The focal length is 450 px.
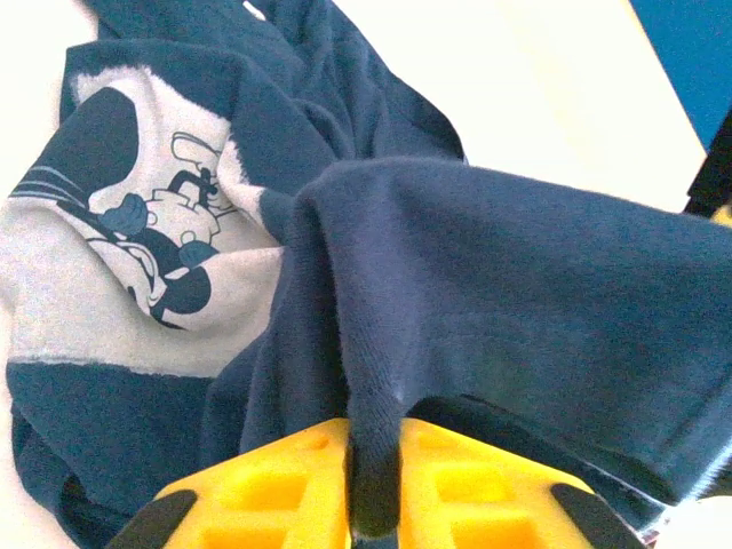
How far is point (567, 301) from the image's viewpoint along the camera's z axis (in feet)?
0.301

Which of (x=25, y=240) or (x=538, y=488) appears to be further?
(x=25, y=240)

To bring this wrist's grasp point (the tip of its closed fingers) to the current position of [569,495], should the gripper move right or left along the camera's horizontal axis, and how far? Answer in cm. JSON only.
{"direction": "right", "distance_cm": 2.6}

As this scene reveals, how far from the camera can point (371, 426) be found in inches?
3.04

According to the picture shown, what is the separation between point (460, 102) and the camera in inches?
19.87

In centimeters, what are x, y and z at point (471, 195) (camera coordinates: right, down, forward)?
(2.1, -1.6, 8.9)

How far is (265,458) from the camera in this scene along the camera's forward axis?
0.073m

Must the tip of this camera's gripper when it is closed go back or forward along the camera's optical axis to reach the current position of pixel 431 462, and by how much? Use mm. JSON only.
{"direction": "back", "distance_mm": 23}

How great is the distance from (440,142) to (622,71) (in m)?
0.370

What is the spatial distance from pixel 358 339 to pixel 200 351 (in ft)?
0.598

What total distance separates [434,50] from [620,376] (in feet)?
1.619

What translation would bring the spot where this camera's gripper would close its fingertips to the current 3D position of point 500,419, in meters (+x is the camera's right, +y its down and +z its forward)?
(0.032, 0.002, 0.020)

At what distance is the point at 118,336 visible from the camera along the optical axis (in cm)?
20.9

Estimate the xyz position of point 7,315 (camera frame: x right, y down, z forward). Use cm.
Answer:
(-16.8, 1.9, 20.8)

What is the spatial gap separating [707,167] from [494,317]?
116 millimetres

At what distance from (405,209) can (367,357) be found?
1.21 inches

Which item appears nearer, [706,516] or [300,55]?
[300,55]

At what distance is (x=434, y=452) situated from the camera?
0.245 feet

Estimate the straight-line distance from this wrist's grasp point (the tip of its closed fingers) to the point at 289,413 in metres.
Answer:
0.024

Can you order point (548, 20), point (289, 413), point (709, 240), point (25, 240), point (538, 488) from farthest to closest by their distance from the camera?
point (548, 20) → point (25, 240) → point (289, 413) → point (709, 240) → point (538, 488)

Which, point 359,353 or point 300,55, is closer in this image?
point 359,353

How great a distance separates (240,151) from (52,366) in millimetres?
145

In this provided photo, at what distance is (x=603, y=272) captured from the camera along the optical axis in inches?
3.45

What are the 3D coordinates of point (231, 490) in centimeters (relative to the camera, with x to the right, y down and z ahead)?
(-2.0, 3.1, 6.5)

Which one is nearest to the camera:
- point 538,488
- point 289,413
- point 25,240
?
point 538,488

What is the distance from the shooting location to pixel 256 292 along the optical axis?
254mm

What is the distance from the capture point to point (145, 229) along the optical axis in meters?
0.230
